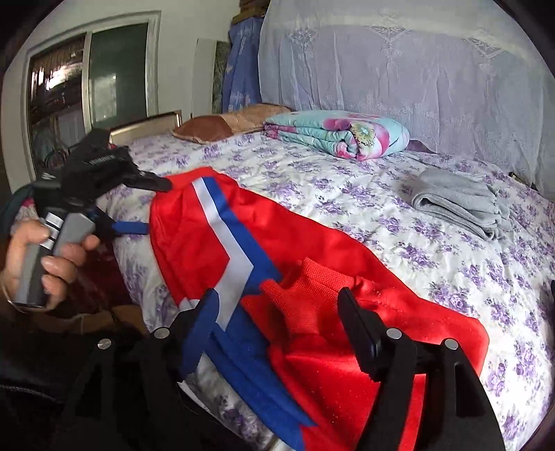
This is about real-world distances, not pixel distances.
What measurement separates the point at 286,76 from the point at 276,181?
959 millimetres

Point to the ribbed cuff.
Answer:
(312, 294)

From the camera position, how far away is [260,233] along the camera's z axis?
260 mm

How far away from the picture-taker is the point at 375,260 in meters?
0.221

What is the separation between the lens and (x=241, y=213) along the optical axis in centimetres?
27.4

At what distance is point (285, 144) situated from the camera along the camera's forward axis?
0.652m

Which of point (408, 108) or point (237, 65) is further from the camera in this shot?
point (237, 65)

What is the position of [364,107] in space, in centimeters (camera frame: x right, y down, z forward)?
(39.4, -59.7, 80.0)

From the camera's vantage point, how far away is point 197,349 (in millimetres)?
78

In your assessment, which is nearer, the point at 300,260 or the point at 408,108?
the point at 300,260

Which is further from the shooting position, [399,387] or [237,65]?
[237,65]

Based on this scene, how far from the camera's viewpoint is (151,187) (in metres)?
0.189

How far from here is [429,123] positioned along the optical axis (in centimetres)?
62.3

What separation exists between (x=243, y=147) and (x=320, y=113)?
1.173 feet

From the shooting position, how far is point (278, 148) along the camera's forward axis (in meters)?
0.611

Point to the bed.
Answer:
(382,214)

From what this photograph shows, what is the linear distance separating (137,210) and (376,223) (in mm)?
393

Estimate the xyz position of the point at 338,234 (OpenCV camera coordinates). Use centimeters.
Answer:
(7.2, -0.3, 25.0)

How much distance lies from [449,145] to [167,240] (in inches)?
37.93

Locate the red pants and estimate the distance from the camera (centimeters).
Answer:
[312,250], 23.6 centimeters
